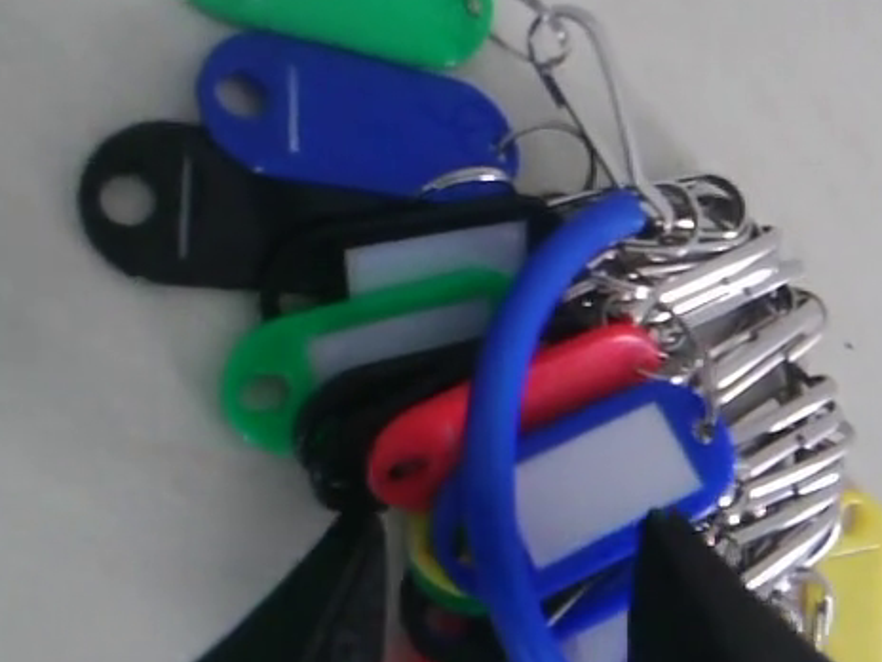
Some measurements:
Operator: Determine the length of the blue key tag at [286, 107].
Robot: 0.047m
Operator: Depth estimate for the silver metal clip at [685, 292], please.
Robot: 0.149m
